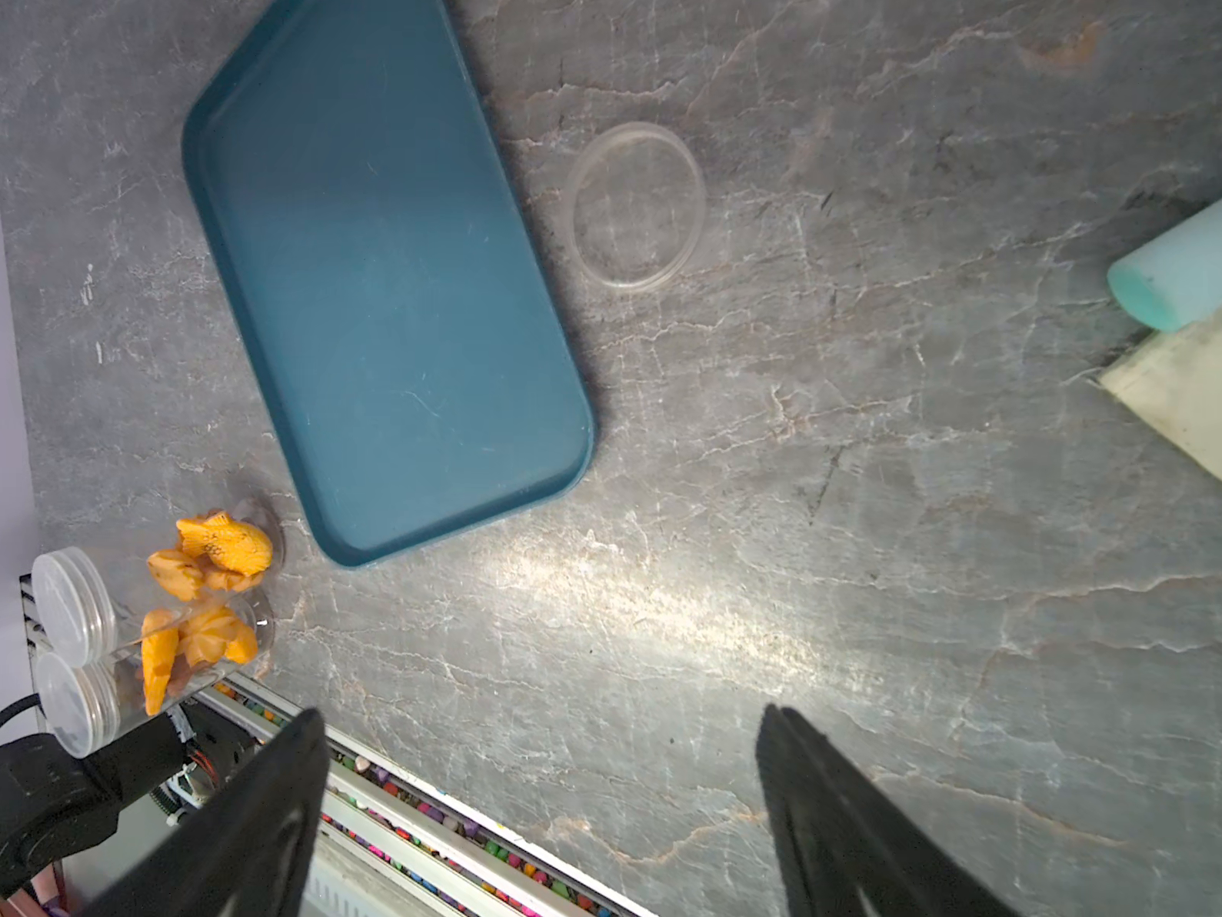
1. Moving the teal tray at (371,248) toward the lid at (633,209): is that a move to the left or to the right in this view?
right
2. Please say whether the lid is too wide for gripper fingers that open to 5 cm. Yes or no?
yes
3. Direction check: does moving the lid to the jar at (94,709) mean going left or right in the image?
left
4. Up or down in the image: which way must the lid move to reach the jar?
down
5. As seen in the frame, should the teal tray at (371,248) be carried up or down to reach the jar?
down
